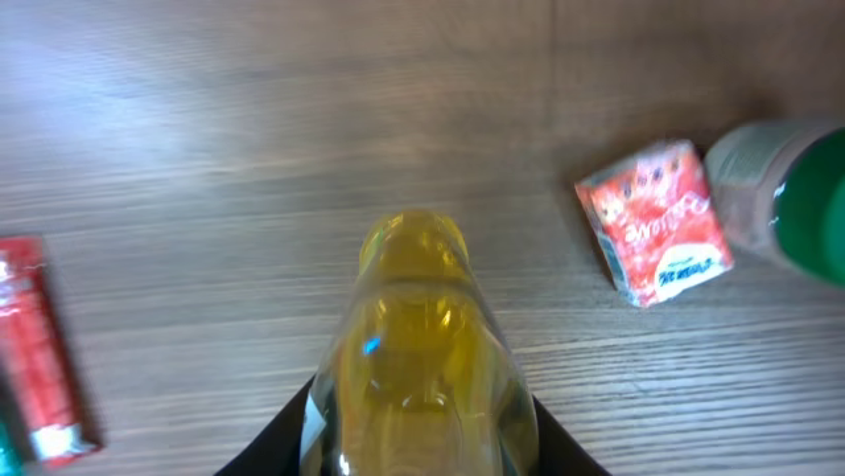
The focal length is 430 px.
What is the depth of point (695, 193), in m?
0.21
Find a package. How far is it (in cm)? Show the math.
Position in the image: (643, 197)
Edge pixels: (630, 157), (685, 288)
Size in pixels = √((685 - 630)² + (288 - 157)²) = 142 px
Actual size ≈ 7.6 cm
Depth = focal length × actual size / size in pixels = 430 × 7.6 / 142 = 23.0 cm
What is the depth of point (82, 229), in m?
0.25
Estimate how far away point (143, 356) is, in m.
0.27
